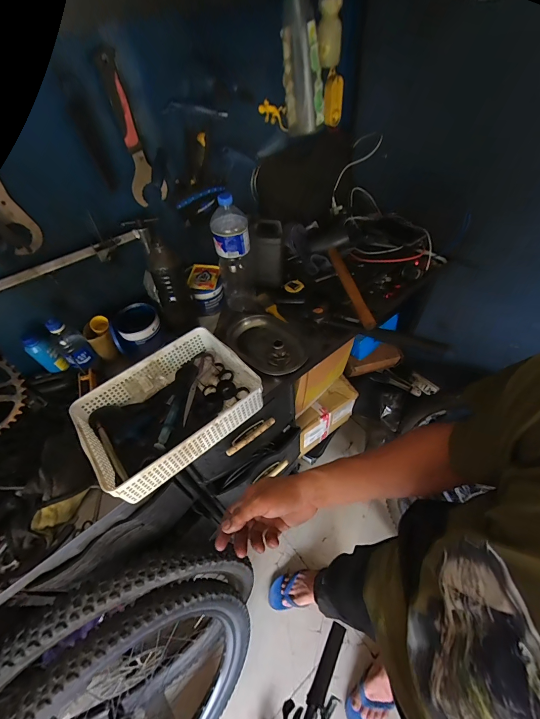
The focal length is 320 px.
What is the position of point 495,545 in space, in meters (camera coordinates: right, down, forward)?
(0.157, 0.129, 0.220)

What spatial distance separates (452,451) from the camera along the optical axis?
415mm

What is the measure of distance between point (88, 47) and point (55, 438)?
679mm

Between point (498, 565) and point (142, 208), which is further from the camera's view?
point (142, 208)

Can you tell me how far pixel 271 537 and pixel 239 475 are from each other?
0.391 meters

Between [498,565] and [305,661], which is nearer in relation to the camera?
[498,565]

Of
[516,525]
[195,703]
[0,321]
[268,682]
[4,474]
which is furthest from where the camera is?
[268,682]

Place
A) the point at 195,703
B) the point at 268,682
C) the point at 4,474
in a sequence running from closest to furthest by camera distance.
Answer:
the point at 4,474
the point at 195,703
the point at 268,682

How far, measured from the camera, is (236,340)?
0.825m

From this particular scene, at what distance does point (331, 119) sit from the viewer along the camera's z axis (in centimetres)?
90.1

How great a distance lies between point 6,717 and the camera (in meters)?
0.536

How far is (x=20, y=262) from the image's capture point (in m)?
0.607

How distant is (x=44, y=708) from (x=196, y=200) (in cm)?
101.9

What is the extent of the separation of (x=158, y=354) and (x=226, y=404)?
0.640 ft

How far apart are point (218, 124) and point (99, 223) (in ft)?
1.055

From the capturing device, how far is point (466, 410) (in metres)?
1.022

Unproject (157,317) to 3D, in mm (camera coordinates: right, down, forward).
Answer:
(-275, -102, 773)

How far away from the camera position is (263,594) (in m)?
1.181

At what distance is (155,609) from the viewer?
68.4 cm

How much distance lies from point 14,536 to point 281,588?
94.6 cm

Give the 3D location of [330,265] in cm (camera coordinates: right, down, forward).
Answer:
(16.6, -25.6, 86.2)

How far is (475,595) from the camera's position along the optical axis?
0.245 m

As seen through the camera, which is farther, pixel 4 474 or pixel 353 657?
pixel 353 657
